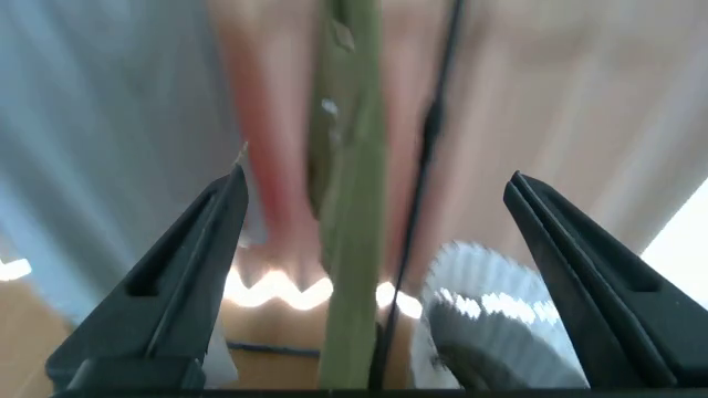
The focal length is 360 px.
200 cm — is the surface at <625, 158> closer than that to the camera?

Yep

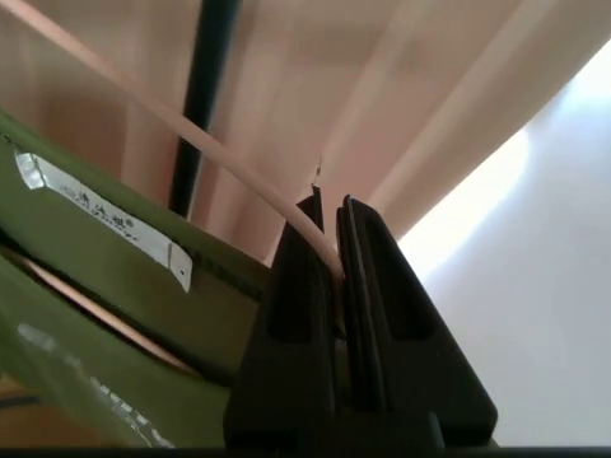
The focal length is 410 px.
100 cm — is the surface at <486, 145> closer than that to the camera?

Yep

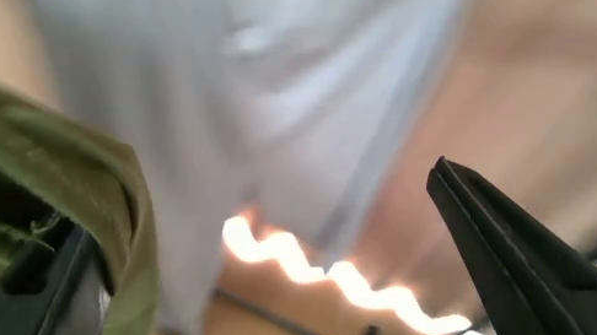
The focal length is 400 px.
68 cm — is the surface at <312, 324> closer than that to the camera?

Nope

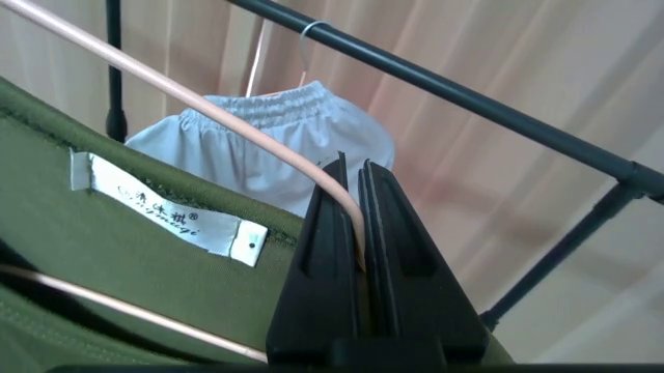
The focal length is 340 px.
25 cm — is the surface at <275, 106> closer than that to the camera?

Nope

